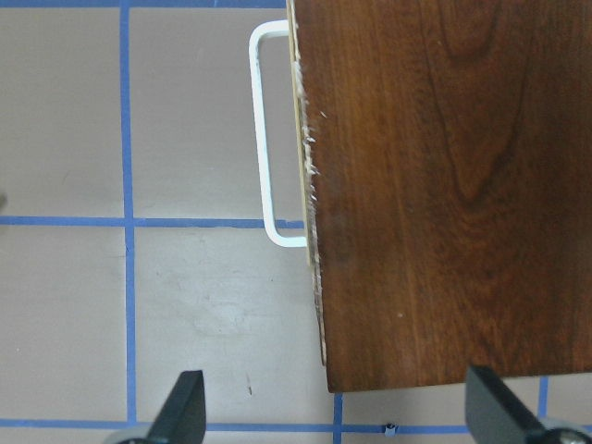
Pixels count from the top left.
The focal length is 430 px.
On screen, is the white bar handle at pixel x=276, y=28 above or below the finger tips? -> Above.
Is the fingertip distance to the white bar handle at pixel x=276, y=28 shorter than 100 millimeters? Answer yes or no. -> No.
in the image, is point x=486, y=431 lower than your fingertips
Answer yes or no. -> Yes.
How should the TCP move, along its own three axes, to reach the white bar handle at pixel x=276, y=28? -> 29 millimeters to the left, 186 millimeters up, 181 millimeters forward.
